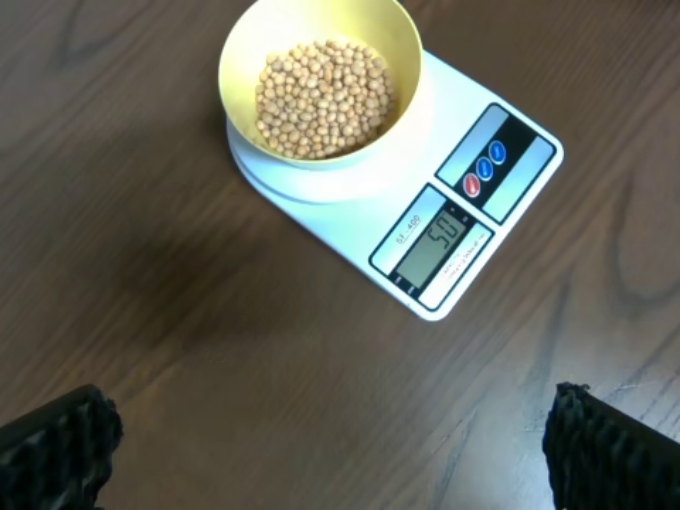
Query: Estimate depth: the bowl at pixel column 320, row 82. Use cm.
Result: Approximately 29.6 centimetres.
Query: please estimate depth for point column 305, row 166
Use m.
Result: Approximately 0.263 metres.
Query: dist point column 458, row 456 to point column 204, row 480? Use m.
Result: Approximately 0.165 metres.
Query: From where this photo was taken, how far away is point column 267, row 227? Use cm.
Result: Approximately 33.3 centimetres.
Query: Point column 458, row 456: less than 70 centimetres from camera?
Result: Yep.
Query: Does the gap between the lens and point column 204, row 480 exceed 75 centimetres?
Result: Nope.
